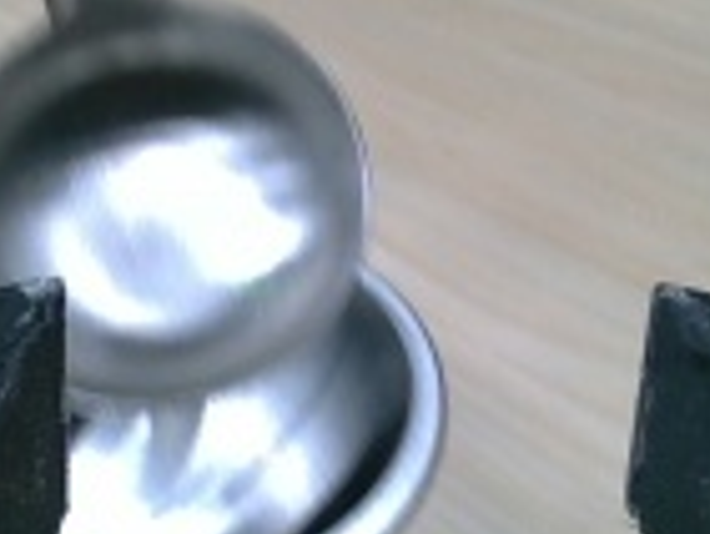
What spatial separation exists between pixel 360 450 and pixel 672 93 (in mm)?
201

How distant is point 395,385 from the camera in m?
0.314

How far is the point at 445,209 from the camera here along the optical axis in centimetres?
37.6

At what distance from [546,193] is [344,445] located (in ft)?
0.420

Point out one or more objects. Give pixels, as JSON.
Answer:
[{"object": "ladle", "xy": [153, 209]}]

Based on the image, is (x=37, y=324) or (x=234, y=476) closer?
(x=37, y=324)

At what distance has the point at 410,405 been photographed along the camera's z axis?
30.9cm

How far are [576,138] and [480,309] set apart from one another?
92mm

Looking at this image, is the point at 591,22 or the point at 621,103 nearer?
the point at 621,103

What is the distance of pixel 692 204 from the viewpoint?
372 mm

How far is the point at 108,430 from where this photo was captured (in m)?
0.303

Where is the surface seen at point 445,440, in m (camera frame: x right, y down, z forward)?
(0.024, 0.048, 0.305)

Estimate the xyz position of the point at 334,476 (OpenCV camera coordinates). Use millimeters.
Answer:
(-6, 55, 292)

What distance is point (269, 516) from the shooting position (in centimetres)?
28.3

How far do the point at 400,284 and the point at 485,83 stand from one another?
0.115m

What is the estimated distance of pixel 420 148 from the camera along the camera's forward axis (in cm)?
40.1

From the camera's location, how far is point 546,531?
0.283 m

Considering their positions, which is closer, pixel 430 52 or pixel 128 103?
pixel 128 103
